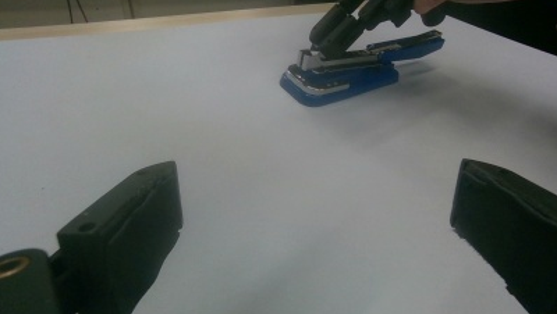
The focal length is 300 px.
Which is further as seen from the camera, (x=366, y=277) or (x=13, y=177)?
(x=13, y=177)

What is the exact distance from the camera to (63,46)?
31.4 centimetres

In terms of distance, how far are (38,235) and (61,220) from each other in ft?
0.039

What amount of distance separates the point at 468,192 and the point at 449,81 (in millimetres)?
331

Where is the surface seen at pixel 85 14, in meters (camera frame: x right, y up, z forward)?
(-0.781, 0.579, 1.230)

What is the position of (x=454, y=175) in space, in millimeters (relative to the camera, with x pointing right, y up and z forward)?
(137, -15, 231)

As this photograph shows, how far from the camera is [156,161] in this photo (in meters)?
0.210

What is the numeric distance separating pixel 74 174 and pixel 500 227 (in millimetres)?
221

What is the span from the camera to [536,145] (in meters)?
0.275

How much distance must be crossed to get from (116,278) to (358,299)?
0.415 ft

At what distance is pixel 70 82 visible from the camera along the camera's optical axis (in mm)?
268

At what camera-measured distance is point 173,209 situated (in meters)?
0.087

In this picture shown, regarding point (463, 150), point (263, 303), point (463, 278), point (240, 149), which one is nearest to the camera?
point (263, 303)

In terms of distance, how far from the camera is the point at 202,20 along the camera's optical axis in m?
0.469

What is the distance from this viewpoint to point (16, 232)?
0.530ft

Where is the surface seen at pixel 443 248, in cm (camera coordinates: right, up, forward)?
(10.1, -5.6, 18.2)

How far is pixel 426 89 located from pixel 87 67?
0.351 m

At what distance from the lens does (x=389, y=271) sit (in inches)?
6.57

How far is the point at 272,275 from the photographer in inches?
6.25

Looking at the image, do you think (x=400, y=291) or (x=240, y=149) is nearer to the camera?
(x=400, y=291)

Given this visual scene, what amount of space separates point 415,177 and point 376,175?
31 mm

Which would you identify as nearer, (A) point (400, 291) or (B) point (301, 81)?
(A) point (400, 291)

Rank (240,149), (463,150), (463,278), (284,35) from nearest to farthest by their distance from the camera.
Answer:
(463,278), (240,149), (463,150), (284,35)
